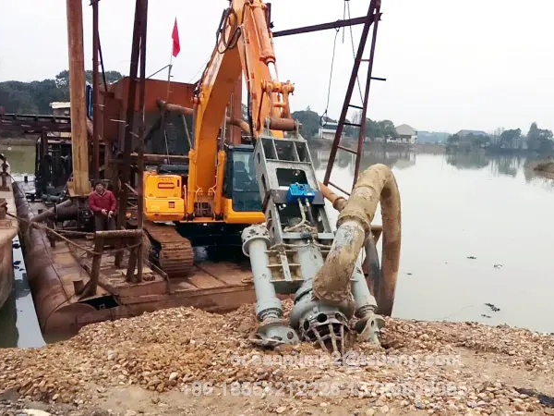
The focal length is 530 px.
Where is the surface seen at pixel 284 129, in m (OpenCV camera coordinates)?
(0.08, -0.80, 5.51)

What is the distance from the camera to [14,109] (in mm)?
41719

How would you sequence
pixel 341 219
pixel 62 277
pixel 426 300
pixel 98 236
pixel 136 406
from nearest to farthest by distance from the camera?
pixel 136 406
pixel 341 219
pixel 98 236
pixel 62 277
pixel 426 300

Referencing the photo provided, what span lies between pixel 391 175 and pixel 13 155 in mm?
32722

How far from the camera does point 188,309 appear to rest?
5902mm

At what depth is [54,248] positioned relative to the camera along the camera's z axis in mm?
9305

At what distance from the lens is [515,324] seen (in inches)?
372

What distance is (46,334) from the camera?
6602 millimetres

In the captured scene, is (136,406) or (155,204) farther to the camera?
(155,204)

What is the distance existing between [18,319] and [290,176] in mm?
5566

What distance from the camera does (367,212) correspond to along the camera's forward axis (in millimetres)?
4660

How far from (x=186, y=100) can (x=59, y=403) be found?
341 inches

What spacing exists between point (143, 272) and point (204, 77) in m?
2.85

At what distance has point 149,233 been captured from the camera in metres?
7.87

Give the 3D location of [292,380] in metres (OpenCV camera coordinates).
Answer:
(0.10, 1.18, 3.68)

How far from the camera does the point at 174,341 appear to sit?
15.4 feet

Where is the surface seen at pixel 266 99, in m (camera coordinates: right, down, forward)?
(-0.11, -1.15, 5.65)

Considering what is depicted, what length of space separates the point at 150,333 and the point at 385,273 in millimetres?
2727

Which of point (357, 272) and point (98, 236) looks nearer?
point (357, 272)

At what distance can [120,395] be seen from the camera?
12.2 ft

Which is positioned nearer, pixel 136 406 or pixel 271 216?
pixel 136 406

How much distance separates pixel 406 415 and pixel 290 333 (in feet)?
4.34

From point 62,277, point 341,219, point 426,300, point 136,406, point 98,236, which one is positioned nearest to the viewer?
point 136,406
